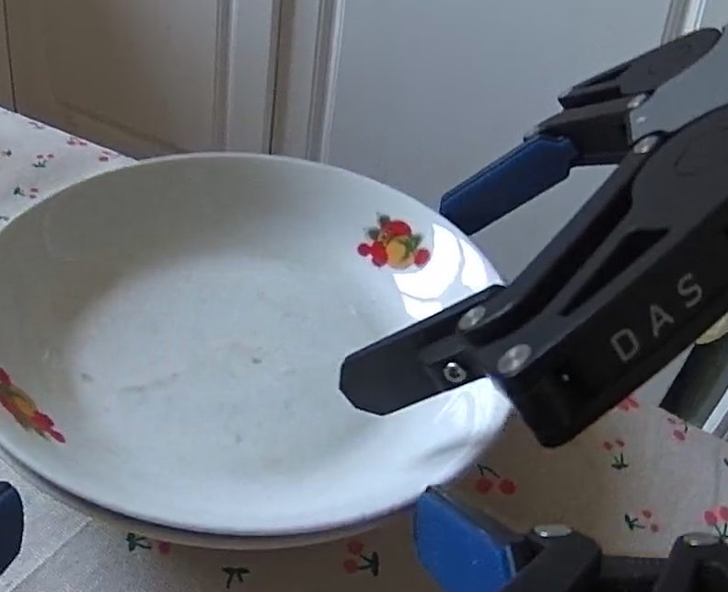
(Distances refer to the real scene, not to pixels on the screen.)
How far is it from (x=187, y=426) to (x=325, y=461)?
0.134ft

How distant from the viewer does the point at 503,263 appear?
2.991 feet

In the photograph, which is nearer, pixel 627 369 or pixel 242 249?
pixel 627 369

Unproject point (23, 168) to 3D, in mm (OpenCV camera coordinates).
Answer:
(-176, -70, 325)

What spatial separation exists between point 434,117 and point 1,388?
0.758 metres

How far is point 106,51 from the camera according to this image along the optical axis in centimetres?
105.1

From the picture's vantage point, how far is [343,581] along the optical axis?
17.8 centimetres

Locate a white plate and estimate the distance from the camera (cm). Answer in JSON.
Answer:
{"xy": [219, 338], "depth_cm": 22.0}

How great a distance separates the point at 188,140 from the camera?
106.7 cm

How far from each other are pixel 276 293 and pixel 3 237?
9.6cm

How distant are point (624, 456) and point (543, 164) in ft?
0.353

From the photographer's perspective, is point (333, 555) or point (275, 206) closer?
point (333, 555)

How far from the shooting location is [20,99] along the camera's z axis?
1235 millimetres

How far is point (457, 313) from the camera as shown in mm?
158

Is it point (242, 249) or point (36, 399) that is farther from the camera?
point (242, 249)

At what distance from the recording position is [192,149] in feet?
3.499

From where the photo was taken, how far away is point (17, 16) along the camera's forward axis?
3.655 feet

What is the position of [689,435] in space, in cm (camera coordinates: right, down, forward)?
(13.2, 5.2, 24.8)
